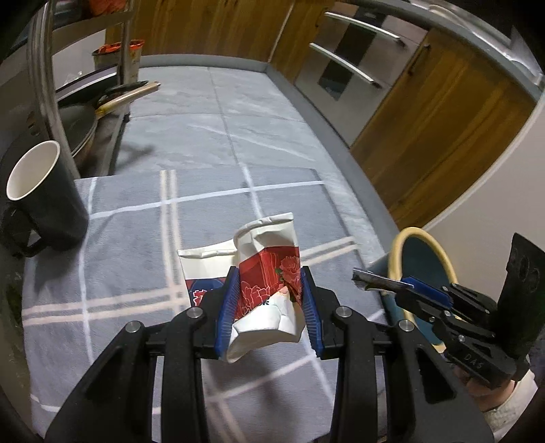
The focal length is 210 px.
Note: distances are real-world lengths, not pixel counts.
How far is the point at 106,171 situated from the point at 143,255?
13.94 inches

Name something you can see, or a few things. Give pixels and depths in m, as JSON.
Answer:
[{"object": "grey checked tablecloth", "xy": [136, 273], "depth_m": 0.197}]

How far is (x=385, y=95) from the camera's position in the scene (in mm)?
546

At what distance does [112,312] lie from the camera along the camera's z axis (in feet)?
0.53

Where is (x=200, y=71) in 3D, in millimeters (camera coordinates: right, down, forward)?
(-453, -990, 1047)

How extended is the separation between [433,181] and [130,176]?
2.347 feet

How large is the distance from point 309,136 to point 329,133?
108mm

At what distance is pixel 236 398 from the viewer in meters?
0.16

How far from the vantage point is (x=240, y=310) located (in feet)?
0.34

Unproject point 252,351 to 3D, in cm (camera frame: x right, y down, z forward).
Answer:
(-1.9, 13.7, 19.3)

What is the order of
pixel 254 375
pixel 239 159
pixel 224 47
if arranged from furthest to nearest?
pixel 224 47 → pixel 239 159 → pixel 254 375

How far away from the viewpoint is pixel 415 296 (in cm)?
12.9

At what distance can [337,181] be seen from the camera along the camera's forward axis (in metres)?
0.80

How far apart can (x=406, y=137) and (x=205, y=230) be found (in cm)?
64.2

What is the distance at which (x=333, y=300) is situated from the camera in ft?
0.29

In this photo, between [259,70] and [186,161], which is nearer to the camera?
[186,161]

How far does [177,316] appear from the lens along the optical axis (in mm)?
73

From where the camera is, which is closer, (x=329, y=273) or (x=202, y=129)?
(x=329, y=273)
